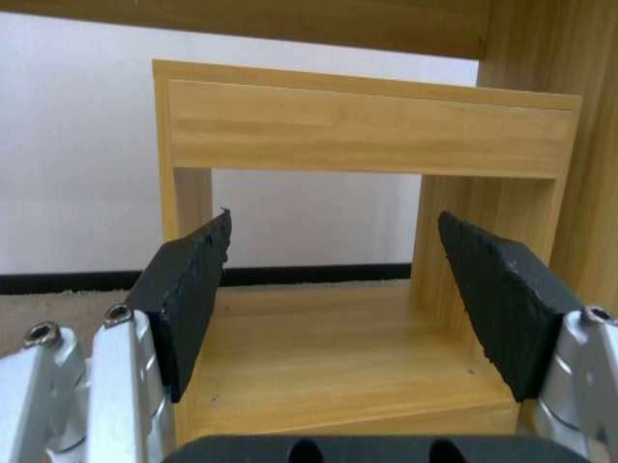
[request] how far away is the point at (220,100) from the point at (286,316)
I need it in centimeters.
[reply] 47.6 centimeters.
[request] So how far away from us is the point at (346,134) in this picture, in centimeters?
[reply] 40.5 centimeters.
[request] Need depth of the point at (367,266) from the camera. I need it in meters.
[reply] 1.143 meters.
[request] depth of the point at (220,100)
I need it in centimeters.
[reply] 37.0 centimeters.
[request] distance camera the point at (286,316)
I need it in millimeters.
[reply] 758 millimeters.
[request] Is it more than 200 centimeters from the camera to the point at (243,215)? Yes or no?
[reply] No.
